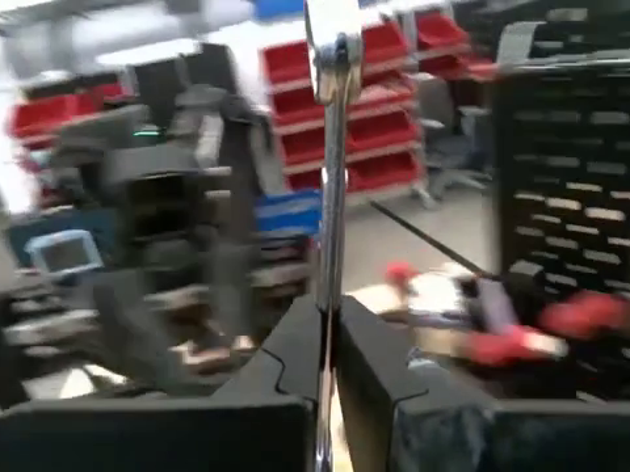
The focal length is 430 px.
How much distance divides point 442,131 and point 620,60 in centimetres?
391.7

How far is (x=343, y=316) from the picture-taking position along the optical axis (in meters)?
0.091

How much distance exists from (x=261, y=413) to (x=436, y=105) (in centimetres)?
406.5

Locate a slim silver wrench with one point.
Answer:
(328, 157)

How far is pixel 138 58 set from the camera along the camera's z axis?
377.5 centimetres

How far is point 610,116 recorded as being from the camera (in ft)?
0.715

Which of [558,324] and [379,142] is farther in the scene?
[379,142]

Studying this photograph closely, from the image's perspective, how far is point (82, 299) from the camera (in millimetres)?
211

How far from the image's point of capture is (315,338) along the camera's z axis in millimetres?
79

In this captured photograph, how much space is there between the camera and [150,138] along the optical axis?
0.290 meters

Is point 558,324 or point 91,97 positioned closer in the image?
point 558,324

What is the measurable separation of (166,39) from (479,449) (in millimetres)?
4549

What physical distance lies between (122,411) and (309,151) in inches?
134.48

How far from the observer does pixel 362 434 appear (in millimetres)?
74

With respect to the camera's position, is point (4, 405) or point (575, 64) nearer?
point (575, 64)

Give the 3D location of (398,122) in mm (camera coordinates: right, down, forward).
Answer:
(672, -930, 3533)

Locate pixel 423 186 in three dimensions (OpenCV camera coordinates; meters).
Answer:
(0.917, -0.421, 3.712)

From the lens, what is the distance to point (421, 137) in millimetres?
3609
